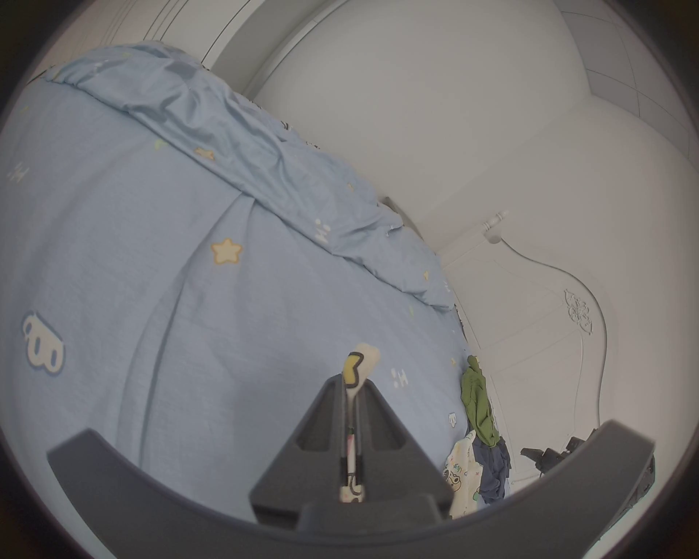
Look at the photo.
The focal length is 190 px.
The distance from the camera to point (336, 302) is 27.2 cm.
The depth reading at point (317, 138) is 102.0 cm.
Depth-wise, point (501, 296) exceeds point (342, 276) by 48.4 cm.
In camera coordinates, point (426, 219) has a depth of 152.3 cm.
